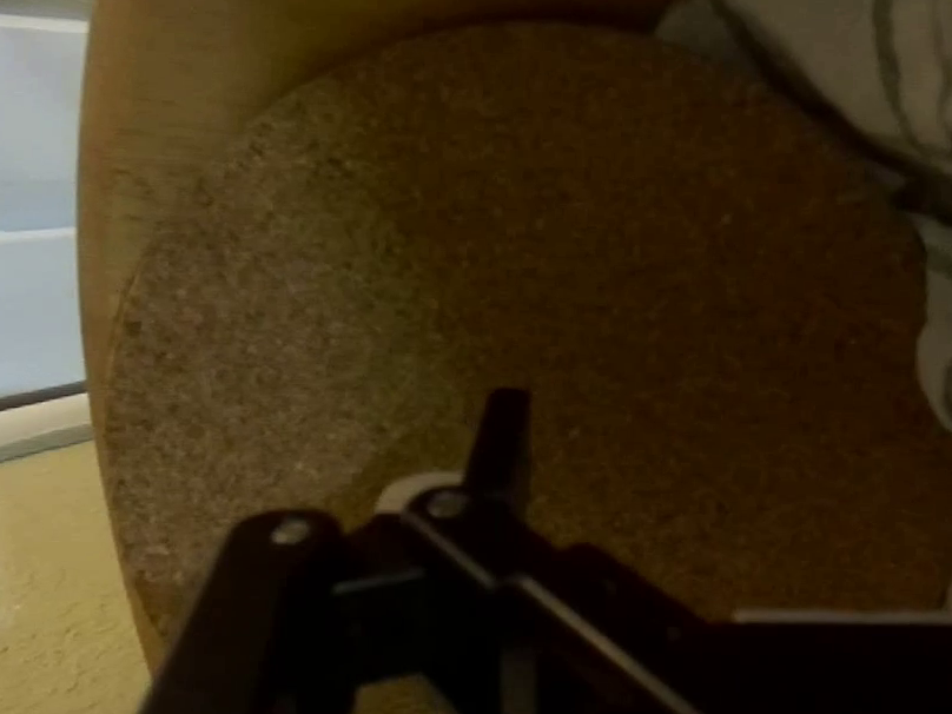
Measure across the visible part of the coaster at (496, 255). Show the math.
True span ≈ 16.9 cm
Edge pixels: (115, 349), (921, 305)
Span in pixels = √((921 - 115)² + (349 - 305)²) = 807 px
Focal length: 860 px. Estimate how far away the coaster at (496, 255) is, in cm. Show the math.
Distance from the camera = focal length · true span / span in pixels = 860 · 16.9 / 807 = 18.0 cm
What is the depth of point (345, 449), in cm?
18.0
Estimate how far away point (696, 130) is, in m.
0.182
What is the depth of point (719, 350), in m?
0.188
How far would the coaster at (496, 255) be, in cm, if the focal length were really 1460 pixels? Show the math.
Distance from the camera = focal length · true span / span in pixels = 1460 · 16.9 / 807 = 30.6 cm
